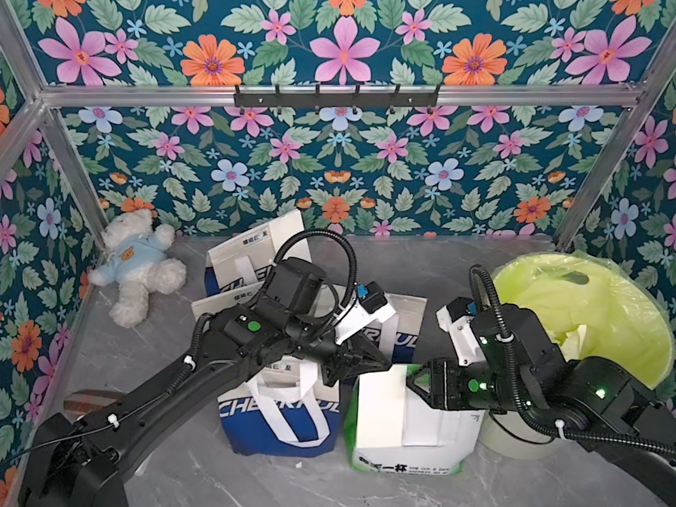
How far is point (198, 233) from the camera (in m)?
1.26
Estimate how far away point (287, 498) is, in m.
0.85
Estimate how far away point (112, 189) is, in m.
1.15
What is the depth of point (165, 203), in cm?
118.0
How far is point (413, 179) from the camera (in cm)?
113.2
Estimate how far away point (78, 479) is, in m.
0.42
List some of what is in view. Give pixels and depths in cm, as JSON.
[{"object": "white teddy bear blue shirt", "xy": [138, 261], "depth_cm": 107.8}]
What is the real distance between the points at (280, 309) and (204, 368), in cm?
13.1
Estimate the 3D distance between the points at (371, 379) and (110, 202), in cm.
82.6
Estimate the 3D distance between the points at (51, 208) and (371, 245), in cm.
74.4
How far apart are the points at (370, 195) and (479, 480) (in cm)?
66.7
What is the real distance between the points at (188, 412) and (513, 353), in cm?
34.6
